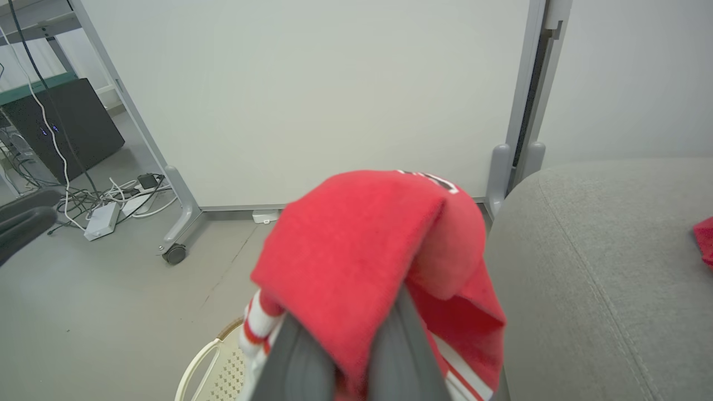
point-to-point distance the surface at (202,288)–the surface at (124,273) - 32 cm
lens-to-surface at (177,292) distance - 74 cm
range to the surface at (633,137) - 61 cm
